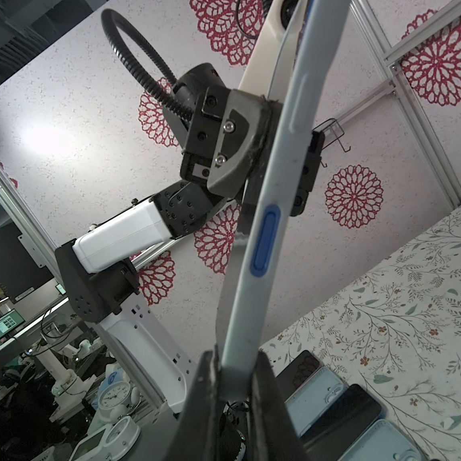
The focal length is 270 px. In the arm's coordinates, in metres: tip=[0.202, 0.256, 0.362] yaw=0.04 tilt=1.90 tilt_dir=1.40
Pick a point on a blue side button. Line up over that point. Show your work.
Blue side button: at (260, 259)
Going straight down, the gripper lands at: (233, 367)
Gap right in the picture ≈ 0.028 m
Gap up in the picture ≈ -0.012 m (as if seen from straight overhead; perspective puts the point's pixel above the landing spot)
Picture right, in the arm's axes = (cos(yaw), sin(yaw)) = (cos(0.04), sin(0.04)) = (0.999, 0.040)
Picture up, in the arm's axes = (-sin(yaw), cos(yaw)) = (-0.040, 0.999)
Move = gap right × picture right + gap up × picture up = 0.028 × (0.999, 0.040) + (-0.012) × (-0.040, 0.999) = (0.028, -0.011) m
Goal = tip + move = (0.202, 0.256) + (0.028, -0.011) = (0.230, 0.245) m
Distance to move = √(0.028² + (-0.011)²) = 0.030 m
Lined up before moving (within 0.02 m)? 0.030 ≥ 0.02, so no
